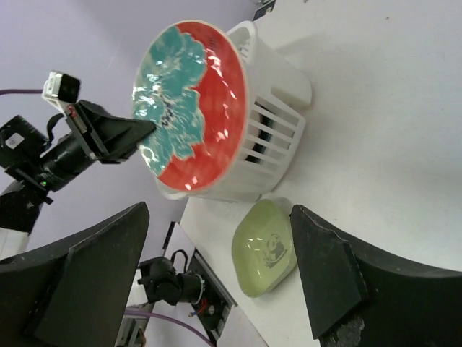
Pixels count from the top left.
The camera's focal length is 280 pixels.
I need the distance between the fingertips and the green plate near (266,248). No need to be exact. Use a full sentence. The distance from the fingertips to the green plate near (266,248) is 38 centimeters.
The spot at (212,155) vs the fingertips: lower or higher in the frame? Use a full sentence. The spot at (212,155) is higher in the frame.
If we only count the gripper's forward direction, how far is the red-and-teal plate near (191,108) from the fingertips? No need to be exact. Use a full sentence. Measured along the approach axis, the fingertips are short of the red-and-teal plate near (191,108) by 22 centimeters.
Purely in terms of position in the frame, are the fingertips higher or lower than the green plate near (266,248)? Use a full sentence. The fingertips are higher in the frame.
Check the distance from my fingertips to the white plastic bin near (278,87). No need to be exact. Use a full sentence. The straight-line distance between the gripper tips and the white plastic bin near (278,87) is 35 centimeters.
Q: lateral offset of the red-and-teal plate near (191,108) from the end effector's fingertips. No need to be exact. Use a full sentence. Centering the tool tip on the red-and-teal plate near (191,108) calls for a sideways translation of 5 centimeters to the left.
